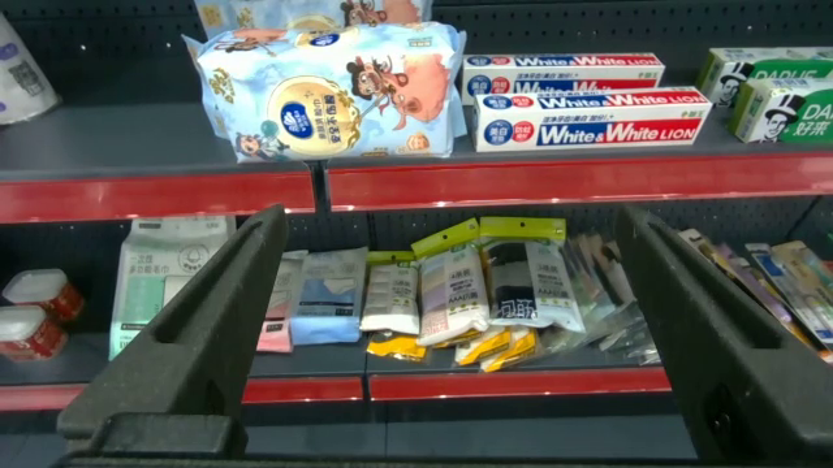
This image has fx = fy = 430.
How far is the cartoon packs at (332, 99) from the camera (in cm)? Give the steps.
True size: about 10.5 cm
Edges: (330, 32), (334, 156)
Size in pixels = sqrt((334 - 330)^2 + (156 - 32)^2) = 124 px
Depth = focal length * true size / size in pixels = 430 * 10.5 / 124 = 36.4 cm
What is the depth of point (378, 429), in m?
1.015
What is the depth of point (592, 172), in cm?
40.5
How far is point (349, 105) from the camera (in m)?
0.363
